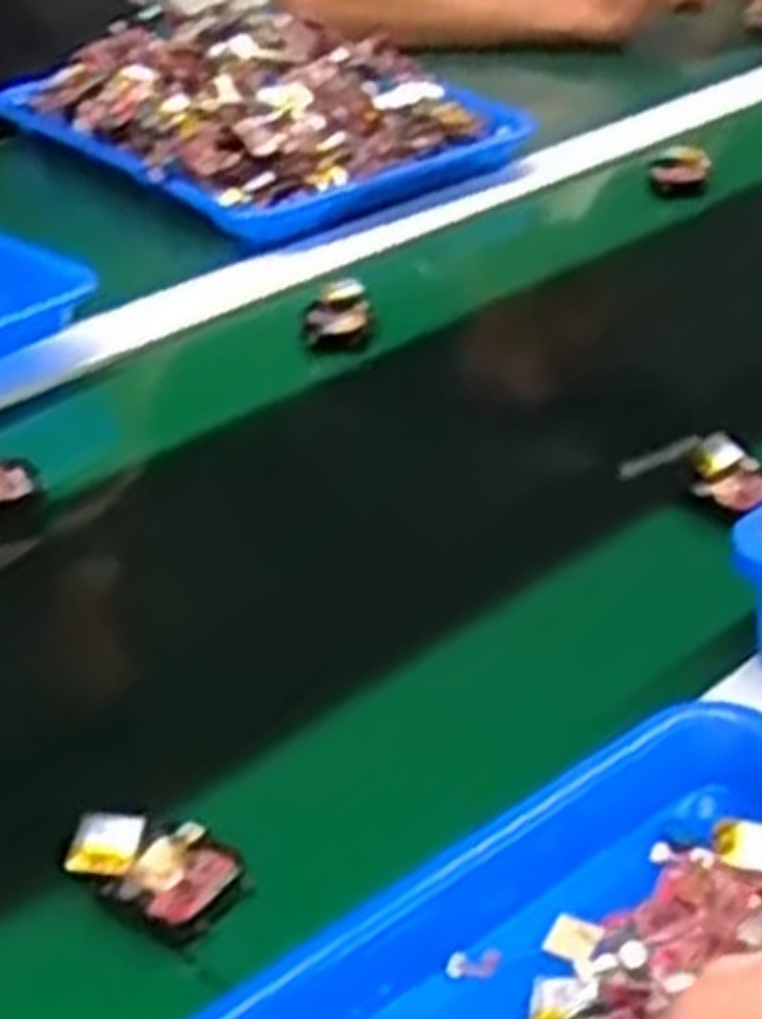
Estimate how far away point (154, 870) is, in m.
0.505
